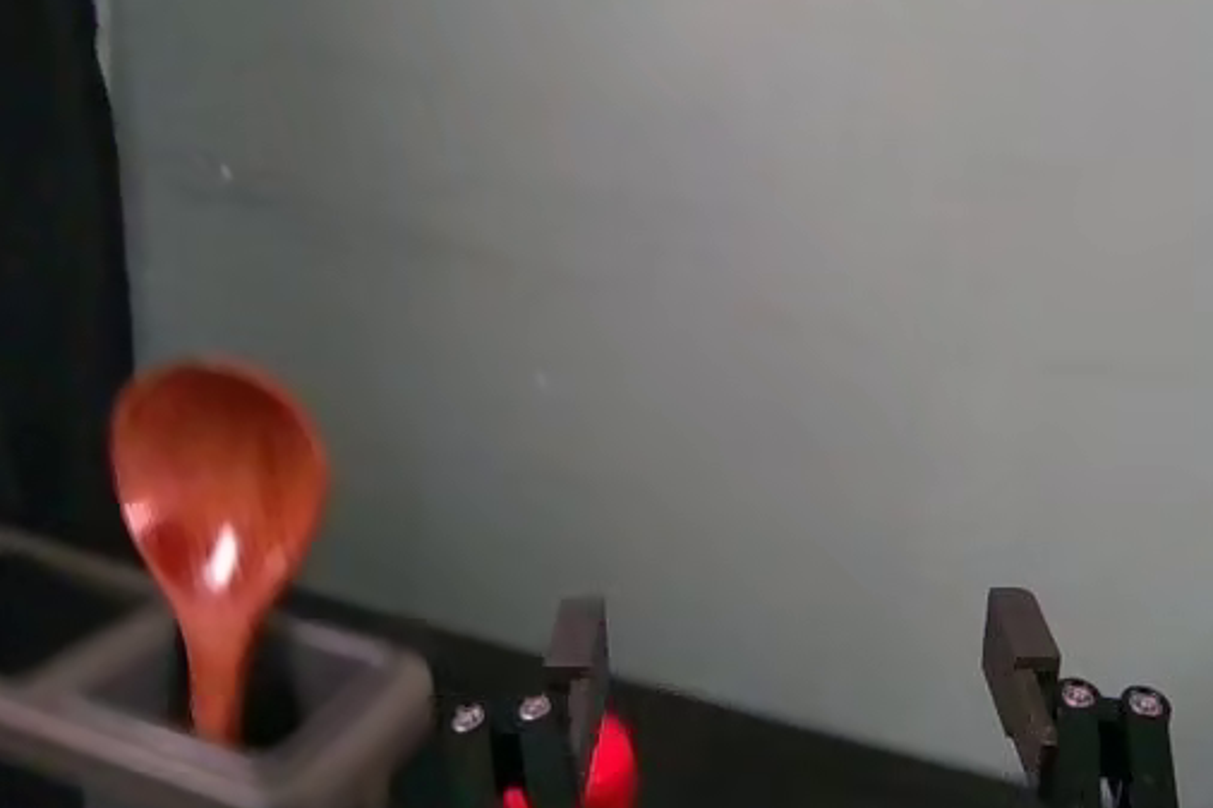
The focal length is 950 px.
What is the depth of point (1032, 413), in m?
0.731
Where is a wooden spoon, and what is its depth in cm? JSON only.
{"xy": [219, 463], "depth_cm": 27.1}
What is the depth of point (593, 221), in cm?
78.0
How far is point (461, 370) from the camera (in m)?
0.838
